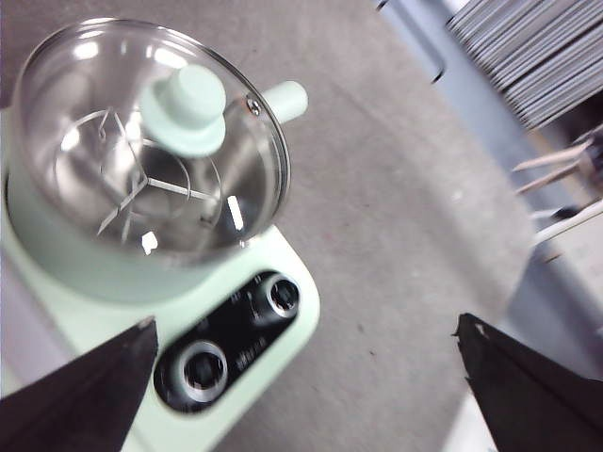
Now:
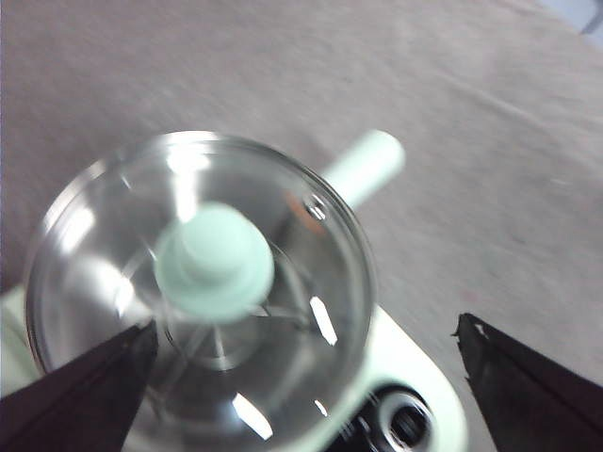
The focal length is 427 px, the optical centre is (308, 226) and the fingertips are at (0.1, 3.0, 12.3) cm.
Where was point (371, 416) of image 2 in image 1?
[254, 289]
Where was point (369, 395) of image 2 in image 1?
[254, 275]
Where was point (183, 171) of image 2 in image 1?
[164, 55]
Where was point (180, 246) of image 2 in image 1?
[176, 81]
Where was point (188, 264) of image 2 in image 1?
[179, 97]
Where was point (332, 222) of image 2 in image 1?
[262, 124]
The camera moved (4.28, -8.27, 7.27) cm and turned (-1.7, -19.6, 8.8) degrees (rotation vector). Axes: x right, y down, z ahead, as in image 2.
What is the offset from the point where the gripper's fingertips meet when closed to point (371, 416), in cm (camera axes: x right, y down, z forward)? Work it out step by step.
Match in image 1: (254, 289)
Lens distortion: small
Corrected for the turn = (254, 289) rotated by (1.7, 19.6, -8.8) degrees = (411, 273)
Shift in y = 273 − 416 = -143 px
Pixels from centre = 273 − 226 = 47 px
Depth = (focal length × move down − pixels from centre × move ahead) / shift = (427 × (-8.27) − 47 × 7.27) / (-143) = (-3531.29 − 341.69) / (-143) = -3872.98 / (-143) = 27.1 cm
Right of the camera = (x − centre x) × depth / focal length = (371 − 308) × 27.1 / 427 = 4.0 cm
Down from the camera = (y − centre y) × depth / focal length = (416 − 226) × 27.1 / 427 = 12.1 cm
Offset = (right, down, depth) − fingertips = (4.0, 12.1, 27.1) − (0.1, 3.0, 12.3) = (3.9, 9.1, 14.8) cm
Between the fingers? no
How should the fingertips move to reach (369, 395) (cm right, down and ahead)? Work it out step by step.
Match in image 1: (254, 275)
Lens distortion: small
Corrected for the turn = (254, 275) rotated by (1.7, 19.6, -8.8) degrees = (409, 259)
Shift in y = 259 − 395 = -136 px
Pixels from centre = 259 − 226 = 33 px
Depth = (focal length × move down − pixels from centre × move ahead) / shift = (427 × (-8.27) − 33 × 7.27) / (-136) = (-3531.29 − 239.91) / (-136) = -3771.2 / (-136) = 27.7 cm
Right of the camera = (x − centre x) × depth / focal length = (369 − 308) × 27.7 / 427 = 4.0 cm
Down from the camera = (y − centre y) × depth / focal length = (395 − 226) × 27.7 / 427 = 11.0 cm
Offset = (right, down, depth) − fingertips = (4.0, 11.0, 27.7) − (0.1, 3.0, 12.3) = (3.9, 8.0, 15.4) cm
Between the fingers? no
